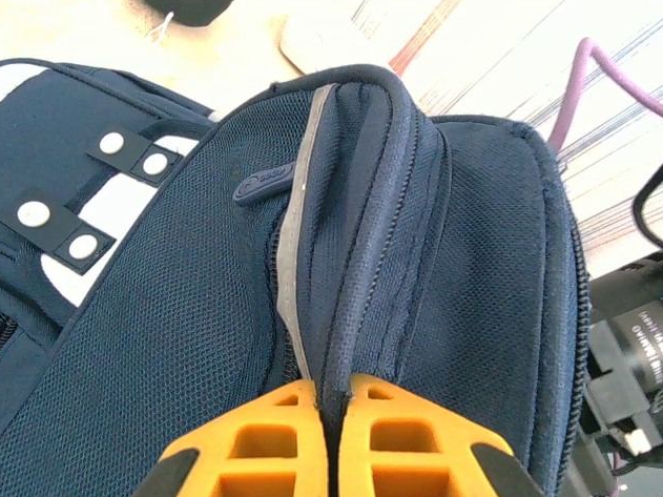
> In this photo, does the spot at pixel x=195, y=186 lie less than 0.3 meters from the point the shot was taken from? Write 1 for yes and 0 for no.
1
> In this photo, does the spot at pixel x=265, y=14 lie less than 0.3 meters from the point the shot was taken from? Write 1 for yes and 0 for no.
0
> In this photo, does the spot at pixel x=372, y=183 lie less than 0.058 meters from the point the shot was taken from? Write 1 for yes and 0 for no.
0
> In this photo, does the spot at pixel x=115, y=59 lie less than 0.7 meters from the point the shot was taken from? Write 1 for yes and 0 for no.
1
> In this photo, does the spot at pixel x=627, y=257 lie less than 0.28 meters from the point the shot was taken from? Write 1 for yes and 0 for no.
0
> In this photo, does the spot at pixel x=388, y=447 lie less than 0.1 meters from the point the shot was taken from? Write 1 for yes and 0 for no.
1
